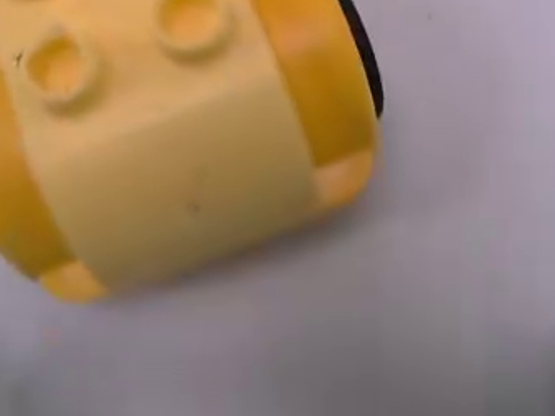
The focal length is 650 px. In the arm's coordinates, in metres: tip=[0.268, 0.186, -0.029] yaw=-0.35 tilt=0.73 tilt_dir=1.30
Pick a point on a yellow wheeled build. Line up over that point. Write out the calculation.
Yellow wheeled build: at (166, 93)
Going straight down, the gripper lands at: (258, 375)
Offset right in the picture ≈ -0.007 m
Offset up in the picture ≈ 0.035 m
Picture right, in the arm's axes = (cos(yaw), sin(yaw)) = (cos(-0.35), sin(-0.35)) = (0.939, -0.343)
Picture up, in the arm's axes = (-sin(yaw), cos(yaw)) = (0.343, 0.939)
Move = offset right × picture right + offset up × picture up = -0.007 × (0.939, -0.343) + 0.035 × (0.343, 0.939) = (0.005, 0.035) m
Goal = tip + move = (0.268, 0.186) + (0.005, 0.035) = (0.273, 0.221) m
Distance to move = √(0.005² + 0.035²) = 0.035 m
Lined up already (within 0.02 m)? 0.035 ≥ 0.02, so no
